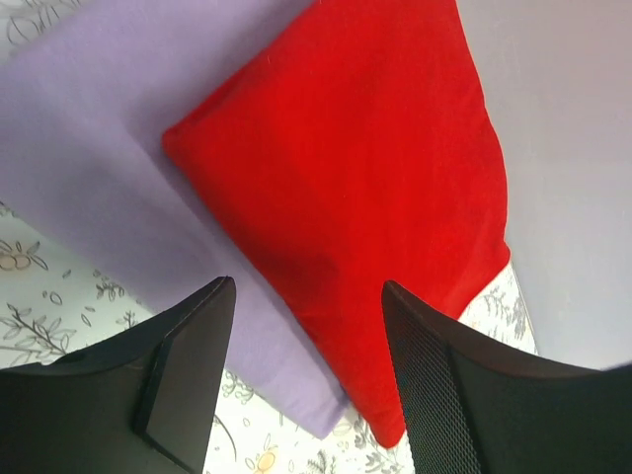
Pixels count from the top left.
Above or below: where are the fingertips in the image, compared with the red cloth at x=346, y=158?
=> below
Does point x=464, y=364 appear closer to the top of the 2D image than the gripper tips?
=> no
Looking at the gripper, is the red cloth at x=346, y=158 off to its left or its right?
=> right
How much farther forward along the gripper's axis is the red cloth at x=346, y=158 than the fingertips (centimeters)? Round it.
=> 6
